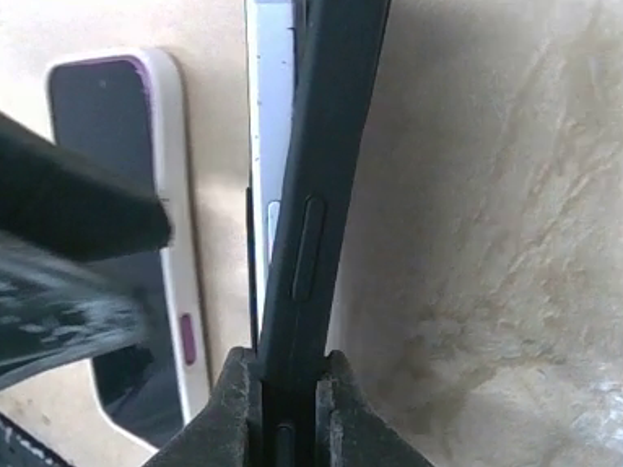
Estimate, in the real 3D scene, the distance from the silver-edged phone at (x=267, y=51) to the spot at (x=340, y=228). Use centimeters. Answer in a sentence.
I get 3.1 cm.

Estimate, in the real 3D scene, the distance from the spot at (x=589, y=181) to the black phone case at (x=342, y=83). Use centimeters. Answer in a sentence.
I get 6.5 cm.

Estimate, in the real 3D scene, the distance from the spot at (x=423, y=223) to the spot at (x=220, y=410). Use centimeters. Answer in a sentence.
I get 8.9 cm.

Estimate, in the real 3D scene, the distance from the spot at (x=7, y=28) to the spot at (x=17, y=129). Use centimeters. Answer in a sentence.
I get 14.7 cm.

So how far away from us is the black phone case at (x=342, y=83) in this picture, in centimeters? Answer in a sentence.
The black phone case at (x=342, y=83) sits about 10.9 cm away.

